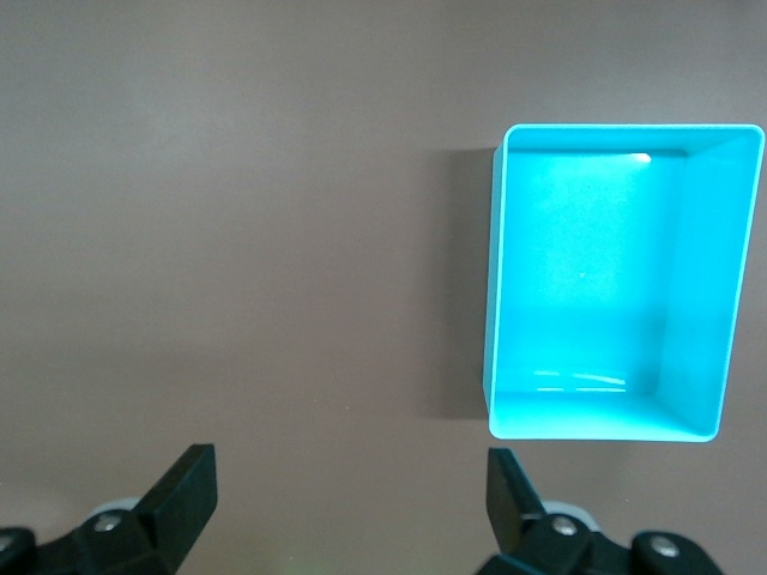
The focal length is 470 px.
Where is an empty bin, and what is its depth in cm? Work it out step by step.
Pixel: (701, 395)
Endpoints: (615, 440), (630, 124)
Size in the image = √((630 − 615)² + (440 − 124)²) = 316 px
Physical size ≈ 32.2 cm
Depth = focal length × physical size / size in the image = 470 × 32.2 / 316 = 47.9 cm
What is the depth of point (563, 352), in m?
0.577
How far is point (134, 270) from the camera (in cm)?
57.4
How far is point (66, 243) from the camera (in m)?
0.570
